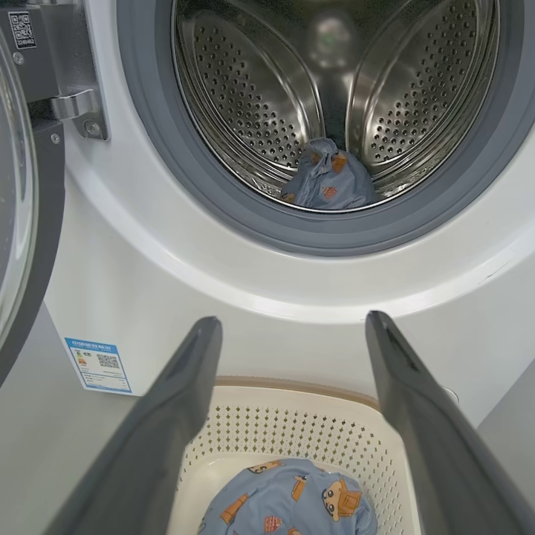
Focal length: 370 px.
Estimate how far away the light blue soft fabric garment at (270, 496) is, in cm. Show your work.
Physical span ≈ 18.4 cm
Edges: (215, 496), (365, 496)
Span in the image = 365 - 215 = 150 px
Depth = focal length × physical span / span in the image = 370 × 18.4 / 150 = 45.4 cm
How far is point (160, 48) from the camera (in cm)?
29.6
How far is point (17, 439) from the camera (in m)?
0.498
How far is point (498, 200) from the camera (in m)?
0.344
